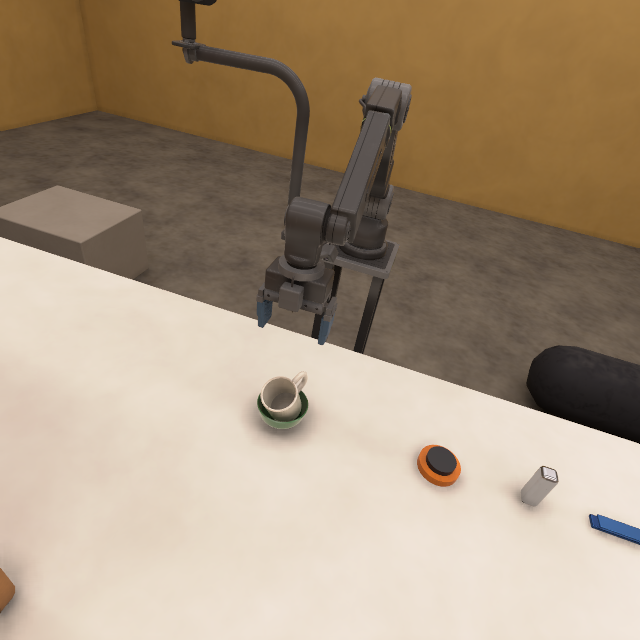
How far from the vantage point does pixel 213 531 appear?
2.109 ft

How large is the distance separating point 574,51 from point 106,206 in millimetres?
3708

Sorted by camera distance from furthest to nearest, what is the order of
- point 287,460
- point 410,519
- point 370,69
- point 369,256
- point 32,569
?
point 370,69, point 369,256, point 287,460, point 410,519, point 32,569

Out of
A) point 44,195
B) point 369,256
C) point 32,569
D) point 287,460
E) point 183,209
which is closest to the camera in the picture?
point 32,569

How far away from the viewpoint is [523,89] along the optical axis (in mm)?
3549

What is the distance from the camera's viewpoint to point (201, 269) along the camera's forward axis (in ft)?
8.445

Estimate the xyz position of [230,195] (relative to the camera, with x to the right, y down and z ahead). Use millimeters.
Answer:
(-763, -1062, 3522)

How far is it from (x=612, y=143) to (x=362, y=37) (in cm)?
237.3

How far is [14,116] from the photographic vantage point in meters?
3.985

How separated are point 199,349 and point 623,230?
442.6 cm

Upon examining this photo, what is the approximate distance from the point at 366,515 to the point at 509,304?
2449mm

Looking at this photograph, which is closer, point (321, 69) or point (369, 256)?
point (369, 256)

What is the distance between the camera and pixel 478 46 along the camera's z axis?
3.479 m

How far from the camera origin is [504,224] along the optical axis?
3929 millimetres

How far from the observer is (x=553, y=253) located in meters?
3.563

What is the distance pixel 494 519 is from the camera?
72.8 cm

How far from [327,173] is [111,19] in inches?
107.37

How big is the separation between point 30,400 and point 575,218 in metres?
4.540

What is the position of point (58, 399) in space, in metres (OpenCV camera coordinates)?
(-0.500, 0.152, 0.789)

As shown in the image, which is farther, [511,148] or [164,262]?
[511,148]

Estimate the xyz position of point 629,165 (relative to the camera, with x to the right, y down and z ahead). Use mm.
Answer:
(2713, -1355, 3620)

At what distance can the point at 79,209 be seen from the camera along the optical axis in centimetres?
216.4

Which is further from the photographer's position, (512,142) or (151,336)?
(512,142)
